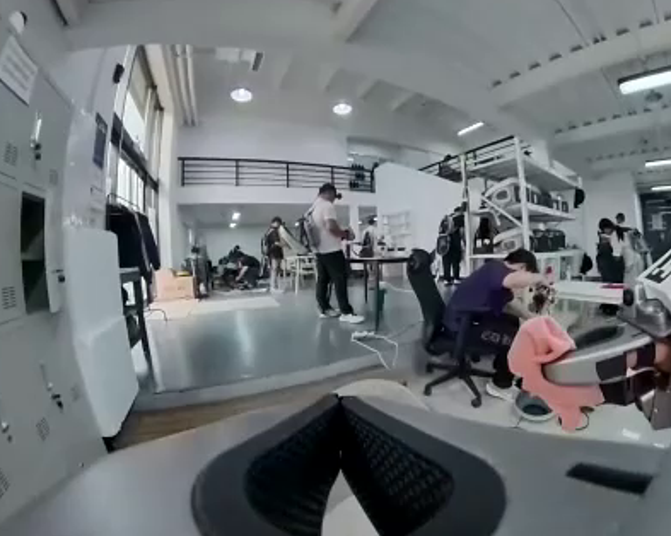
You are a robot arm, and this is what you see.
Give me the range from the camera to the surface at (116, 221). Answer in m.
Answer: ~2.06 m
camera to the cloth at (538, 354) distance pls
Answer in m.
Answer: ~0.19 m
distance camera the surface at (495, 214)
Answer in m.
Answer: ~2.04 m
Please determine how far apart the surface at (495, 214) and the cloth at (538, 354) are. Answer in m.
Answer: ~2.30 m
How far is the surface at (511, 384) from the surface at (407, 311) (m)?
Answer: ~1.75 m
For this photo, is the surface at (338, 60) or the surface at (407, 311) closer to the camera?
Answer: the surface at (338, 60)
